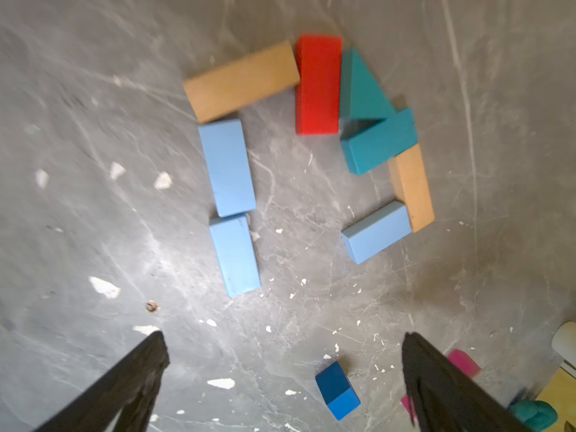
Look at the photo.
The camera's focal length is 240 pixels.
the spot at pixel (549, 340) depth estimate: 39 cm
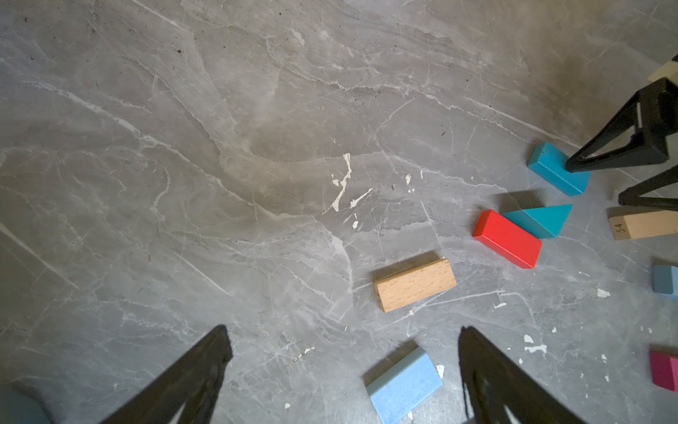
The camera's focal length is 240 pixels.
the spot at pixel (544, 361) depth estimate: 23 cm
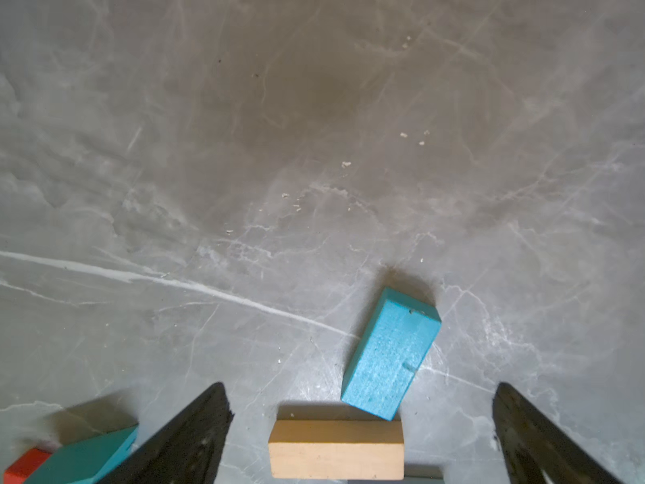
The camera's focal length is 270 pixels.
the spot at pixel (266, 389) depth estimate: 17 cm
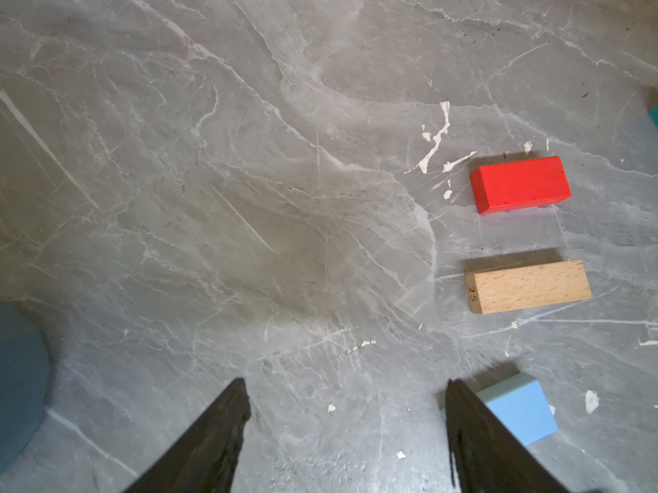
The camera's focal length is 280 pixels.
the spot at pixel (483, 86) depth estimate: 21 cm
